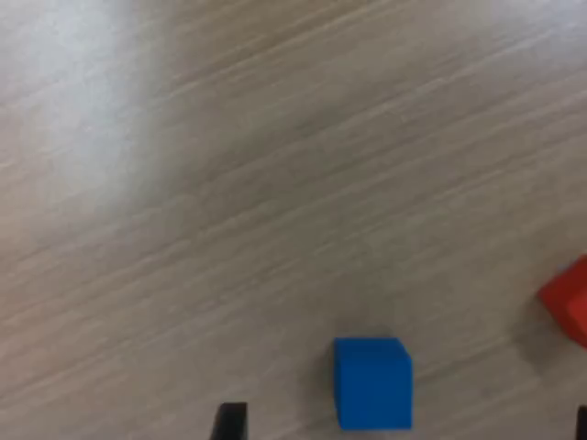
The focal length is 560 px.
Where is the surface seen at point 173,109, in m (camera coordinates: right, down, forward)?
(-0.046, -0.044, 0.219)

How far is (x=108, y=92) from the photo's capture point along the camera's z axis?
8.58 inches

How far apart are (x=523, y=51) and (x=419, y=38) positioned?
1.60 inches

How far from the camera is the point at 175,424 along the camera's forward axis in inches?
8.80

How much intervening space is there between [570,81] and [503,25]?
0.113ft

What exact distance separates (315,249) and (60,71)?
0.394ft

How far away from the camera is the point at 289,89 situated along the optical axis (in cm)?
21.9

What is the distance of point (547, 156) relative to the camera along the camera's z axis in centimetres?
22.2

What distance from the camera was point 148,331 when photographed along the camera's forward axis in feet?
0.729

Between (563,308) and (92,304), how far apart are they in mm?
177

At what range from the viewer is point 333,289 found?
8.76 inches

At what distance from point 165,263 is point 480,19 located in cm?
15.5

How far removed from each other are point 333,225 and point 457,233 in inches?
1.93

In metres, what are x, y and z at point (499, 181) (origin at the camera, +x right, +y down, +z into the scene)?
(0.081, -0.016, 0.222)

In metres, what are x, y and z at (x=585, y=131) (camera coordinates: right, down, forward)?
(0.114, -0.035, 0.221)

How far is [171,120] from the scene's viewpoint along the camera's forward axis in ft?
0.718

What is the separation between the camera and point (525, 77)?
22.0 centimetres

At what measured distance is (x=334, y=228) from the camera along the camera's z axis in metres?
0.222
